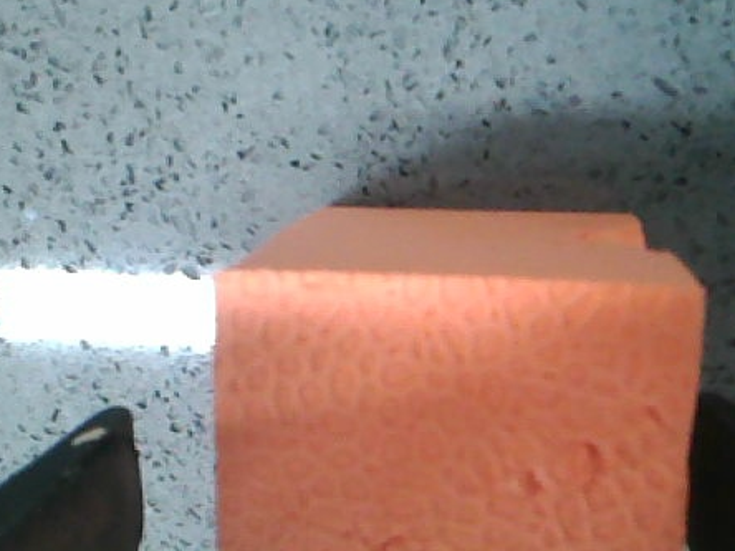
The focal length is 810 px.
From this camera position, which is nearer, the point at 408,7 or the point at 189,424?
the point at 408,7

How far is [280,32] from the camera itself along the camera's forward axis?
0.16 meters

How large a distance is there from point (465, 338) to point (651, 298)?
0.02 metres

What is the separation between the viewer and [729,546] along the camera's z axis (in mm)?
101

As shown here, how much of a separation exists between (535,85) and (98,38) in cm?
8.6

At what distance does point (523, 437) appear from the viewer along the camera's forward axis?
0.327 feet

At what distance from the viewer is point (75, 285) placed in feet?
0.57

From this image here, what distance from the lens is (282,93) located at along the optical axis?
0.520 ft

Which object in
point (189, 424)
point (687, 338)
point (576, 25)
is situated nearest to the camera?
point (687, 338)

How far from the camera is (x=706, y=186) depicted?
0.15 meters

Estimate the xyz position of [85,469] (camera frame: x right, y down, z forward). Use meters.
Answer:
(-0.033, 0.023, 0.099)

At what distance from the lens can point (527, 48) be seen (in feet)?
0.49

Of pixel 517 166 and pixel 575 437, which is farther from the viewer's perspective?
pixel 517 166

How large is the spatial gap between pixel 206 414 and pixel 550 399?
0.313ft

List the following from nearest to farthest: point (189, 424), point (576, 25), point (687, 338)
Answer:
point (687, 338)
point (576, 25)
point (189, 424)

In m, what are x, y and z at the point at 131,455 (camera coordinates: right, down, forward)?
(-0.032, 0.024, 0.113)

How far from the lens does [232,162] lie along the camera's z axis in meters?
0.16

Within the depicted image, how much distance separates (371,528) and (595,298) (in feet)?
0.13

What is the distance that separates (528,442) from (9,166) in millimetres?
124

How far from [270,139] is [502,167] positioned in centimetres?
4.6

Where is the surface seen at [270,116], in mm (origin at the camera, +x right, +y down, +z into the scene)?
(-19, -31, 160)

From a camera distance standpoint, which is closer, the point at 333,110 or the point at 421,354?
the point at 421,354

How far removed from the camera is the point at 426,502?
10.3 cm
